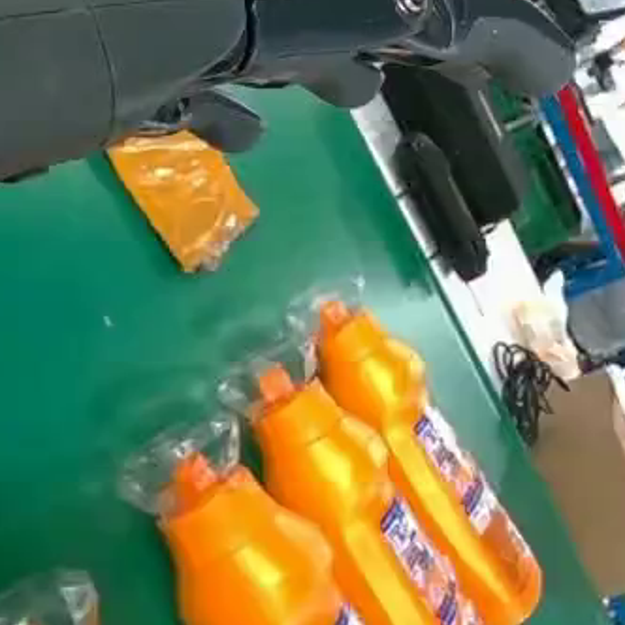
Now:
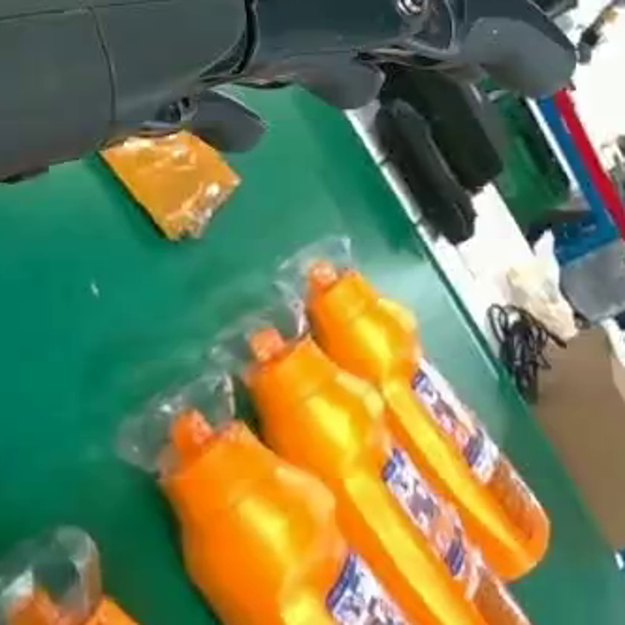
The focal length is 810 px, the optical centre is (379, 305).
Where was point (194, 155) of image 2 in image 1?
[215, 184]
